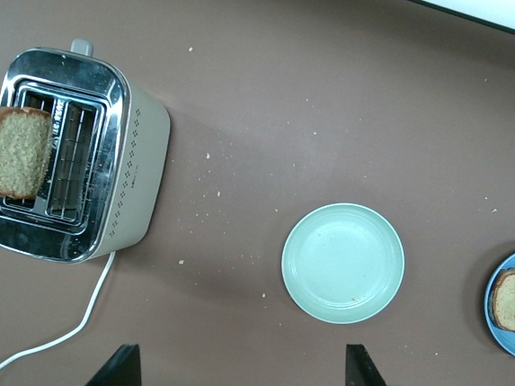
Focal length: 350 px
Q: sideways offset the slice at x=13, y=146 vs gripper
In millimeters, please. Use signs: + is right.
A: -272
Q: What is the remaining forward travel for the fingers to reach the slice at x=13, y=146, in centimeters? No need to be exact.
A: 23
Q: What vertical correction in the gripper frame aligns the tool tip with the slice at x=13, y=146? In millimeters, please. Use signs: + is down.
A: -124
